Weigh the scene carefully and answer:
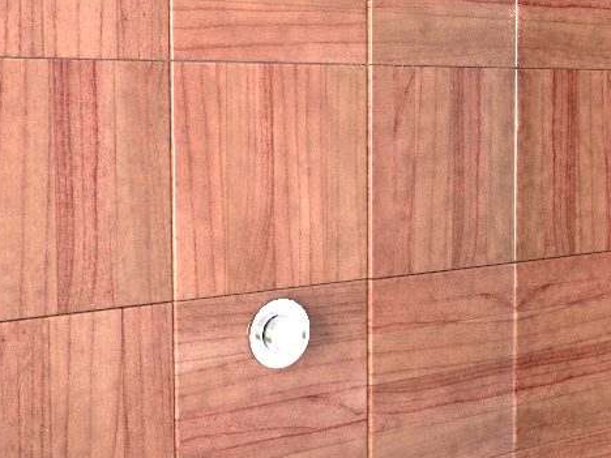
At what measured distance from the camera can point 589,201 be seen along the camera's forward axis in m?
1.74

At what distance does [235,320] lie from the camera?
5.29 feet

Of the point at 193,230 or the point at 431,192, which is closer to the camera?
the point at 193,230

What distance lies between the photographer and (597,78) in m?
1.70

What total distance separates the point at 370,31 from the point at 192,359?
21.0 inches

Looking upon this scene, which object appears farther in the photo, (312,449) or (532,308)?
(532,308)

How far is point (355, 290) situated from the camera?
1719 millimetres

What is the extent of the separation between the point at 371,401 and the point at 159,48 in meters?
0.61

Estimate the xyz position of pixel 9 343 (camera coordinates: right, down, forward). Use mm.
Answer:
(-356, 138, 1447)

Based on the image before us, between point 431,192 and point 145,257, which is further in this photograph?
point 431,192

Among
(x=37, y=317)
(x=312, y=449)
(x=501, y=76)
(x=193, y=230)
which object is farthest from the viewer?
(x=501, y=76)

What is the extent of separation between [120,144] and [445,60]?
21.4 inches

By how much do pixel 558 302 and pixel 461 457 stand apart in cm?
29

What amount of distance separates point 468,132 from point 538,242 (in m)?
0.21

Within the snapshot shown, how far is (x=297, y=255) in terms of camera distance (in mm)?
1656

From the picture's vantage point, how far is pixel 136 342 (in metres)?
1.54

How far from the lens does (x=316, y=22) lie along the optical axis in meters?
1.64

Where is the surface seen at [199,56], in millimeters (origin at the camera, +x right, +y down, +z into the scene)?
(-140, -229, 1543)

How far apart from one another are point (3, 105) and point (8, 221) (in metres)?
0.14

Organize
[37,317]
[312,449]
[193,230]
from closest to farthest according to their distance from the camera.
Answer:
1. [37,317]
2. [193,230]
3. [312,449]

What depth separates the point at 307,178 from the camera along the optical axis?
5.42 feet

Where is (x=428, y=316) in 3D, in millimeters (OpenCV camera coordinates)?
(191, 135, 1791)

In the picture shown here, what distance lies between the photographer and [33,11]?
4.66 ft
